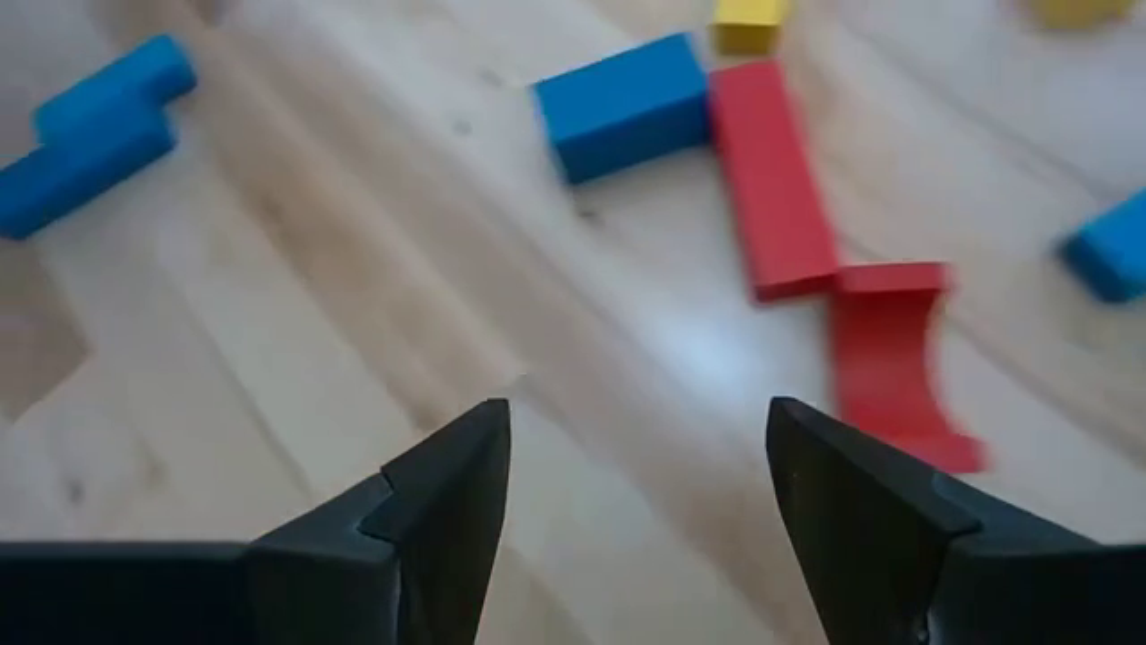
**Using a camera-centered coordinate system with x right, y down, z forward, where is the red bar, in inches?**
2.6, -2.1, 8.0

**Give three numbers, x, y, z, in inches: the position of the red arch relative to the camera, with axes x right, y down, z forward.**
3.7, 0.3, 7.0

